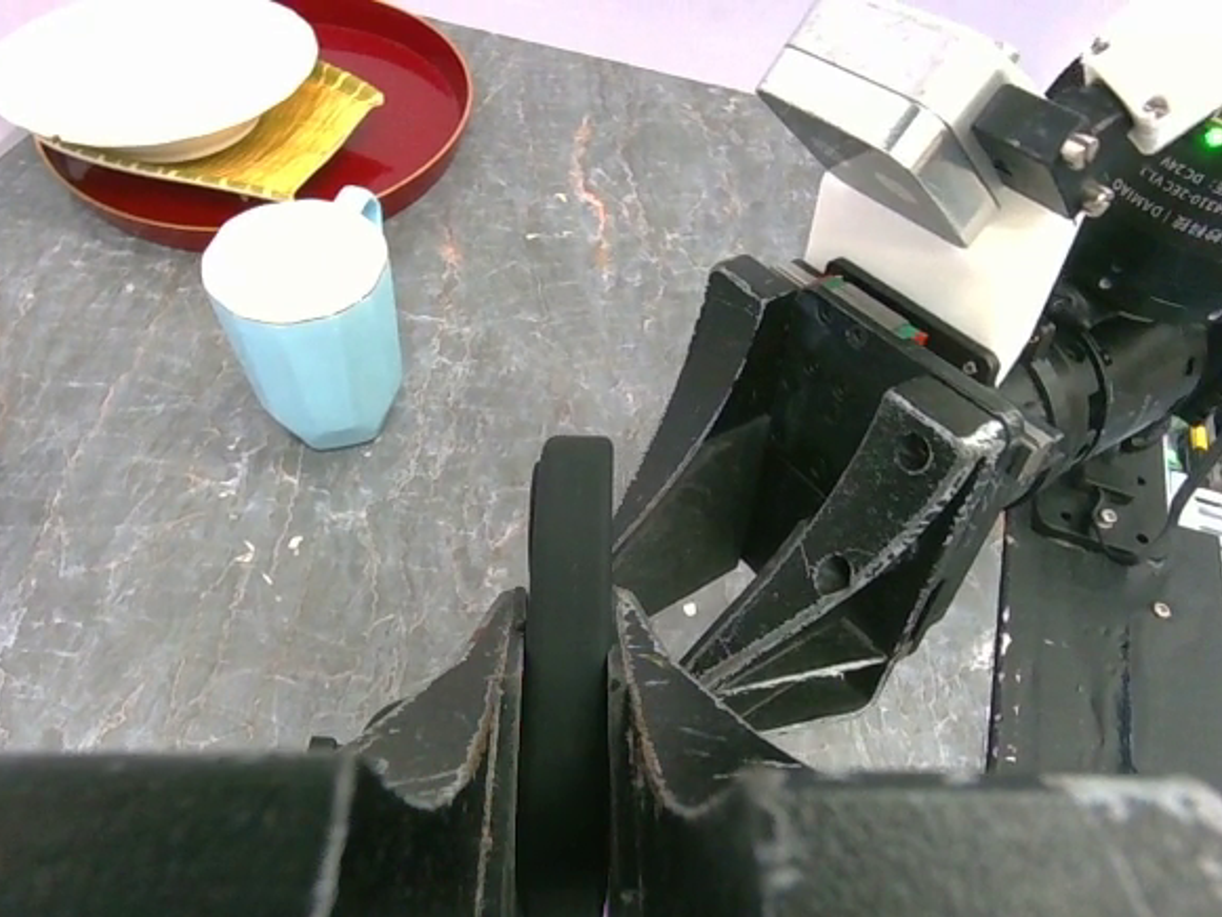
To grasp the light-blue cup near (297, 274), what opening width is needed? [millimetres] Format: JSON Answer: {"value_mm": 74}
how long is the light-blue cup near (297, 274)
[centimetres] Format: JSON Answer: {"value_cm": 12}
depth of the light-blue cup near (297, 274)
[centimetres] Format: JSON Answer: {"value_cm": 37}
